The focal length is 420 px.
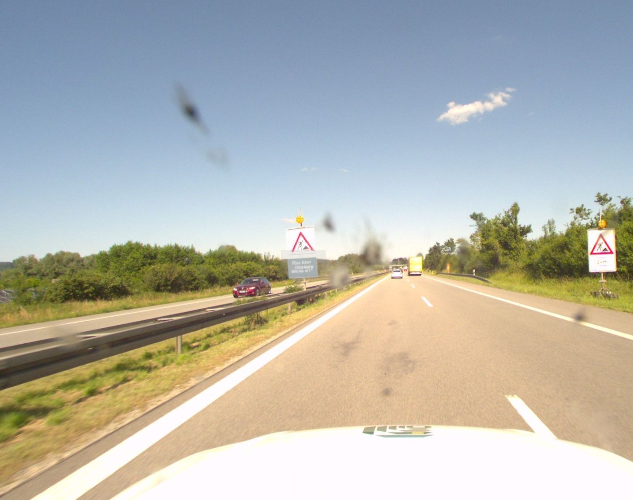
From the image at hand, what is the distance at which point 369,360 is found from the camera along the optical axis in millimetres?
6810

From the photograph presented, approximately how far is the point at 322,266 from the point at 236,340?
10106 millimetres

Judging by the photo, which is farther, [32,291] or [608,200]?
[32,291]

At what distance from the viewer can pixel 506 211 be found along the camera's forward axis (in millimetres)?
45030

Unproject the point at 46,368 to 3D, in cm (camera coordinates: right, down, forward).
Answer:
(-280, 126, 504)

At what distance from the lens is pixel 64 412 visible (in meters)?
4.89

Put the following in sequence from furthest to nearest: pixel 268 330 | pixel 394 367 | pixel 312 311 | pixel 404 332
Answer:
pixel 312 311 → pixel 268 330 → pixel 404 332 → pixel 394 367

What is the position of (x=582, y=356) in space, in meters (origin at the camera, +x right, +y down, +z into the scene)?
(4.38, 1.72, 6.21)

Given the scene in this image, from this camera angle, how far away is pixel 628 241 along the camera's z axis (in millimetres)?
19955

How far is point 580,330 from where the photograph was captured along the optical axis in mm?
8746

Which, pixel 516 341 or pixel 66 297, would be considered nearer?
pixel 516 341

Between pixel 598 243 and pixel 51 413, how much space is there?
805 inches

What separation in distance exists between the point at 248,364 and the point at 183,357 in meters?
1.36

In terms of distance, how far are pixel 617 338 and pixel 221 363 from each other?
7585 millimetres

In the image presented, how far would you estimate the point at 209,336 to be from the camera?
993cm

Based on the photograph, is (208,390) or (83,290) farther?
(83,290)

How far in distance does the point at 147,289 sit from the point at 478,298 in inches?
1507

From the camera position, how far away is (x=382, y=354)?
7.31 metres

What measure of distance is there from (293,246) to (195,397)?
1435cm

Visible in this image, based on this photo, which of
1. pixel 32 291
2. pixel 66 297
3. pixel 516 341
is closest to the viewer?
pixel 516 341

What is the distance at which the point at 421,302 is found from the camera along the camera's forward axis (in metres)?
17.8

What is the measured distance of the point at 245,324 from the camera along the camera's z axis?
11.9 meters

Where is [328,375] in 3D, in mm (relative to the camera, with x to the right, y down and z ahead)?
(205, 1759, 5958)
